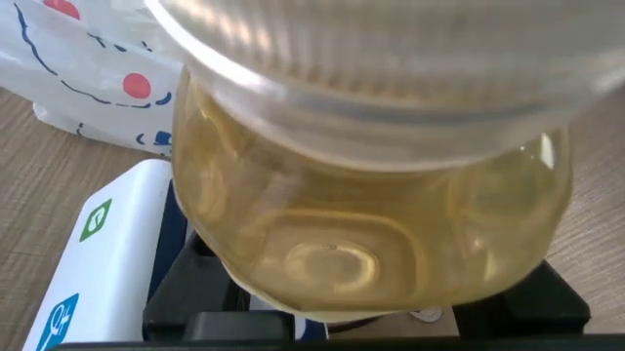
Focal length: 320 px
Estimate the distance between the camera and the spot at pixel [72, 29]. I need it in inches. Answer in a sentence.
The spot at pixel [72, 29] appears at a camera distance of 5.8 inches.
Estimate the distance between the camera and the spot at pixel [100, 285]. I need it in inches. Answer in a sentence.
The spot at pixel [100, 285] appears at a camera distance of 4.5 inches.
Estimate the distance between the camera and the spot at pixel [83, 79]. I need it in inches. Answer in a sentence.
The spot at pixel [83, 79] appears at a camera distance of 6.4 inches.
Estimate the distance between the camera and the spot at pixel [39, 142]. I need it in inches. Answer in a sentence.
The spot at pixel [39, 142] appears at a camera distance of 8.1 inches.
Estimate the distance between the camera and the spot at pixel [110, 15]. I need it in inches. Answer in a sentence.
The spot at pixel [110, 15] appears at a camera distance of 6.1 inches.
Estimate the distance between the camera and the spot at pixel [99, 239]. I need it in inches. Answer in a sentence.
The spot at pixel [99, 239] appears at a camera distance of 5.2 inches.
